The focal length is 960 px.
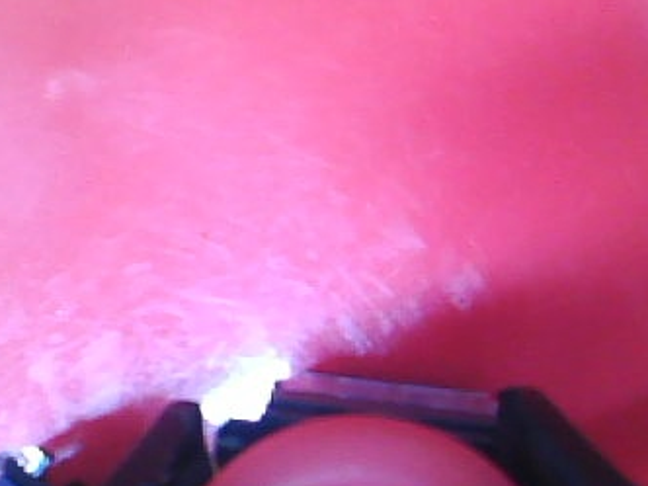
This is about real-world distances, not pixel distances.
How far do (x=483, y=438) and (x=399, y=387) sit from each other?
21 mm

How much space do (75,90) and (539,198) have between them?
85 millimetres

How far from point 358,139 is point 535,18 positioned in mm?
37

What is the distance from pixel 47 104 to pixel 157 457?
3.78 inches

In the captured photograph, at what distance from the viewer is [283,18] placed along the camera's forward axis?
0.170m

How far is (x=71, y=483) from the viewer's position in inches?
6.69

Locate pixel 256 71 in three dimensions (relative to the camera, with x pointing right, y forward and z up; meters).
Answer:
(-0.012, 0.170, 0.031)

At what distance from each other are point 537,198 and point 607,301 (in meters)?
0.021

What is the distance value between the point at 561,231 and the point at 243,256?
0.055 metres

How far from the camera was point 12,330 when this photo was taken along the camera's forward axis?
0.570 feet

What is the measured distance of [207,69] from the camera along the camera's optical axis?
172 millimetres

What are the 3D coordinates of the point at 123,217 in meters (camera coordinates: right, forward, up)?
(-0.036, 0.172, 0.005)

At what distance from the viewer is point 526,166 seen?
0.164 m

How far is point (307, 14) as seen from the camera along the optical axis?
0.170 meters

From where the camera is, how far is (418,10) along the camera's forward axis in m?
0.167

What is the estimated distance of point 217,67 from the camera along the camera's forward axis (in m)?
0.171

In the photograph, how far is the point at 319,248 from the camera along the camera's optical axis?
0.167 meters

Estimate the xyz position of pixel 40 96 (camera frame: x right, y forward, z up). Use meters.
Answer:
(-0.051, 0.175, 0.027)
